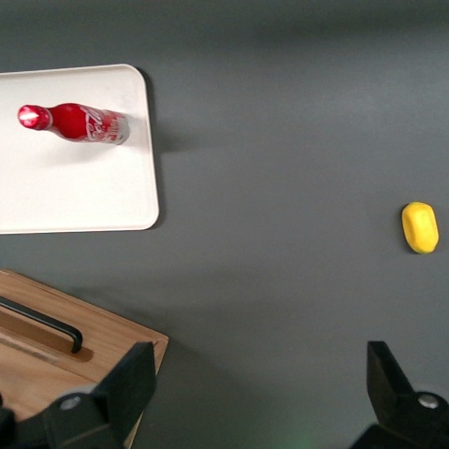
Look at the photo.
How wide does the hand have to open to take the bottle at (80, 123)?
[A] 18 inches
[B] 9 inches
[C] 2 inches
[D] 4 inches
[C] 2 inches
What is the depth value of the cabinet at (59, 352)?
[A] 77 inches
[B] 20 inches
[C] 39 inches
[B] 20 inches
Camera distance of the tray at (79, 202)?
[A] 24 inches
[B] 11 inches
[A] 24 inches
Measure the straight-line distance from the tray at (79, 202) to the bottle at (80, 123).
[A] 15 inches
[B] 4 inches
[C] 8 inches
[C] 8 inches
